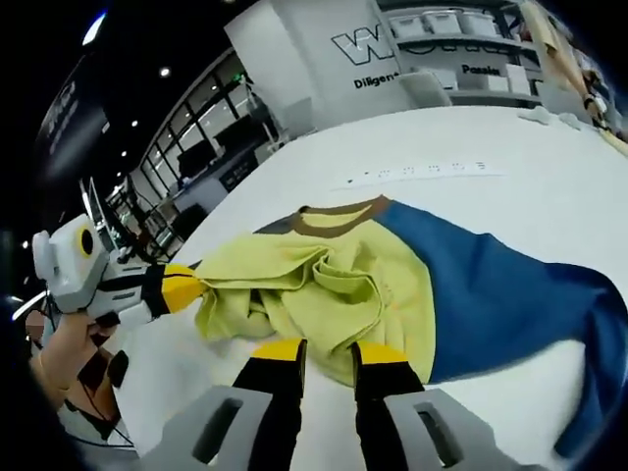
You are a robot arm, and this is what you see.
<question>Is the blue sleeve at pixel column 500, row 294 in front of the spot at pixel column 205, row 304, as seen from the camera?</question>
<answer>Yes.</answer>
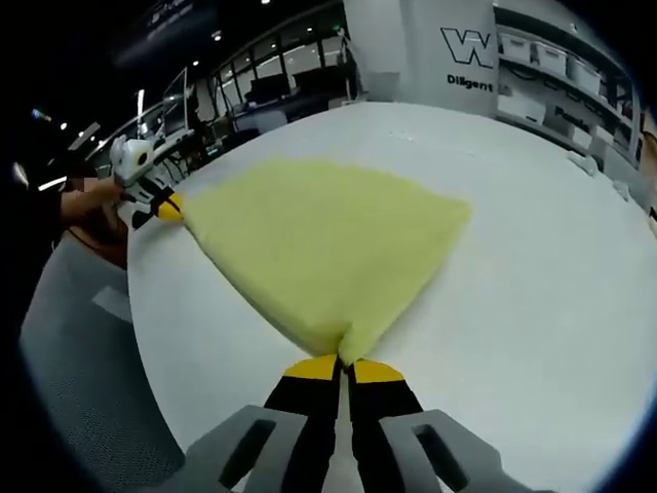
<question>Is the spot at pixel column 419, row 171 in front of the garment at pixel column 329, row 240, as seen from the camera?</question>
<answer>No.</answer>
